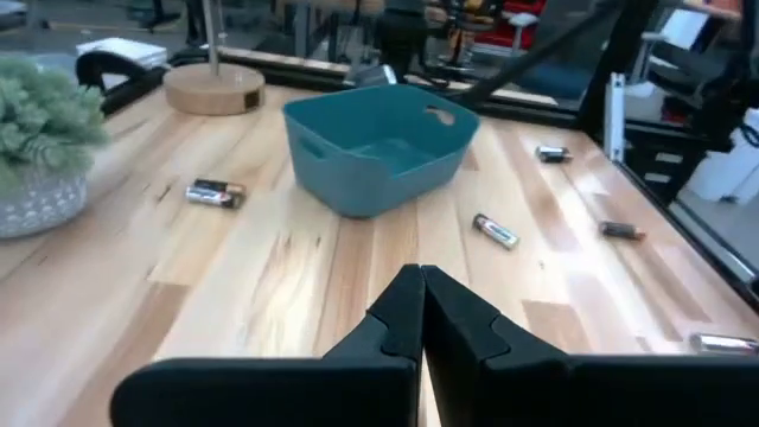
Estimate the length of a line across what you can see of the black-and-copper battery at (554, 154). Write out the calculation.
Physical span ~ 5.2 cm
Edge pixels: (536, 154), (571, 154)
Apparent span = 571 - 536 = 35 px
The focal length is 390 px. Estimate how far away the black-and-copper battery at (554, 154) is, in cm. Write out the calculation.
Distance = focal length * physical span / apparent span = 390 * 5.2 / 35 = 57.9 cm
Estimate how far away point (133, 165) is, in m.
0.41
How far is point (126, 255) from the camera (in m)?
0.30
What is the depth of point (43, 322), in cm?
24.6
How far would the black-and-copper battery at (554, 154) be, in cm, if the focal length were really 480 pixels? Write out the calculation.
Distance = focal length * physical span / apparent span = 480 * 5.2 / 35 = 71.3 cm
